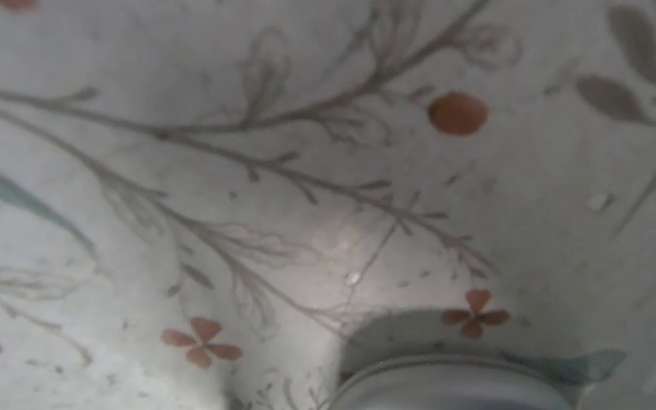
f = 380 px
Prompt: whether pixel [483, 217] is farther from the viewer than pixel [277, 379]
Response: No.

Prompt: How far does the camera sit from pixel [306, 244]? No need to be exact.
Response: About 7 centimeters.

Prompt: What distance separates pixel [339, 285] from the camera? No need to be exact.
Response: About 7 centimeters.

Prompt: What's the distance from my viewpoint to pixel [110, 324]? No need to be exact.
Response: About 8 centimeters.

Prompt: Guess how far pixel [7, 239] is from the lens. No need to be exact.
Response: About 7 centimeters.

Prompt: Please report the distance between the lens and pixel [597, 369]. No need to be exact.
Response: About 7 centimeters.

